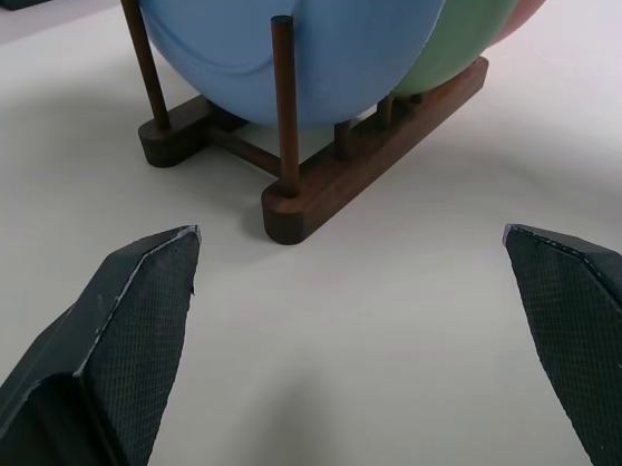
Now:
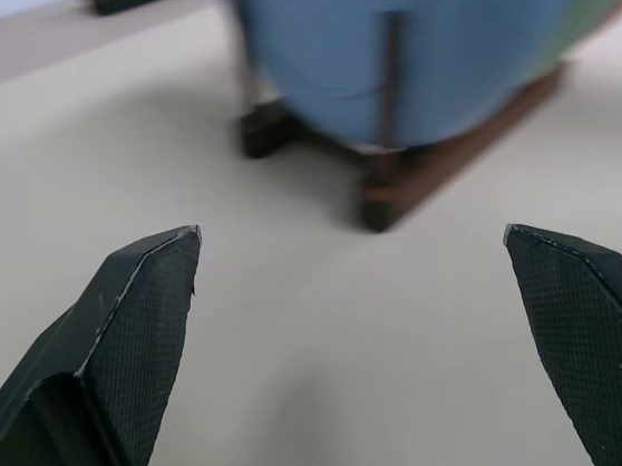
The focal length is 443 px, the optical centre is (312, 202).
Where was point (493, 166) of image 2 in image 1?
[407, 171]
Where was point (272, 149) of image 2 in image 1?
[185, 158]
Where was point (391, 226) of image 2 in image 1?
[304, 239]
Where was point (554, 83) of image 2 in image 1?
[466, 87]
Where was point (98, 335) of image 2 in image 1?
on the gripper
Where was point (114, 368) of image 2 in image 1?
on the gripper
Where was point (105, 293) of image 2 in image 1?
on the gripper
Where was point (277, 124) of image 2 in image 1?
[188, 131]
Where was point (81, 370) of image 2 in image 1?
on the gripper
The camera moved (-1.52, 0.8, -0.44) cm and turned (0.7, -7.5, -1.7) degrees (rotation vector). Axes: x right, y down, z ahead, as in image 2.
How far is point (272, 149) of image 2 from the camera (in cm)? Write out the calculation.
Match in image 1: (185, 158)
Lens distortion: small
Without the rotation = (185, 158) rotated by (-0.7, 7.5, 1.7) degrees = (247, 162)
Parallax in x = 247 - 272 = -25 px
Pixels from centre = 247 - 312 = -65 px
Depth = (focal length * move right - pixels from centre * move ahead) / parallax = (443 * (-1.52) - (-65) * (-0.44)) / (-25) = (-673.36 - 28.6) / (-25) = -701.96 / (-25) = 28.1 cm
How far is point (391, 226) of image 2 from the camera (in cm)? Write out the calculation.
Match in image 1: (304, 239)
Lens distortion: small
Without the rotation = (304, 239) rotated by (-0.7, 7.5, 1.7) degrees = (361, 245)
Parallax in x = 361 - 391 = -30 px
Pixels from centre = 361 - 312 = 49 px
Depth = (focal length * move right - pixels from centre * move ahead) / parallax = (443 * (-1.52) - 49 * (-0.44)) / (-30) = (-673.36 - (-21.56)) / (-30) = -651.8 / (-30) = 21.7 cm
